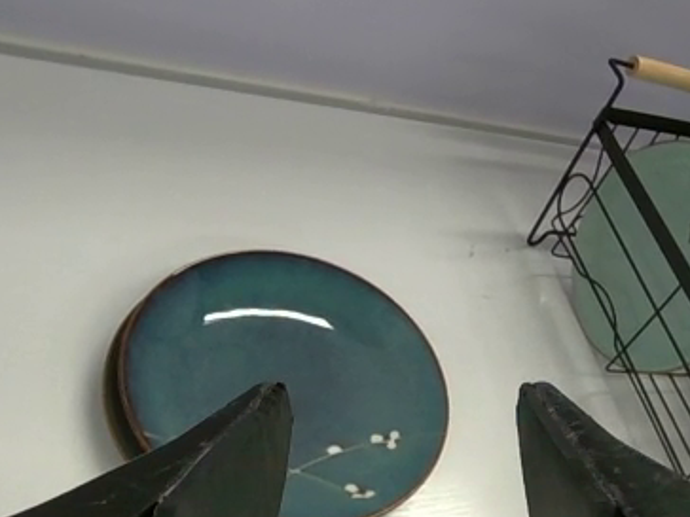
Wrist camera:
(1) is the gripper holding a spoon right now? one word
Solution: No
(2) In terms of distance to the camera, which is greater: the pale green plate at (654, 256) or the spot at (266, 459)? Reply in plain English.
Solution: Comparing the pale green plate at (654, 256) with the spot at (266, 459), the object at greater depth is the pale green plate at (654, 256).
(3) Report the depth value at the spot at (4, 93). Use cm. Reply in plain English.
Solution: From where the picture was taken, the spot at (4, 93) is about 61.5 cm away.
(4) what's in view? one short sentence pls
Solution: Stacked teal plates with a floral design, a black wire rack with a wooden handle holding a pale green plate, and two black gripper fingers, all over a white surface.
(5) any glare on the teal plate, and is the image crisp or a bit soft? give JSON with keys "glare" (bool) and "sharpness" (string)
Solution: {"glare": true, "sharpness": "a bit soft"}
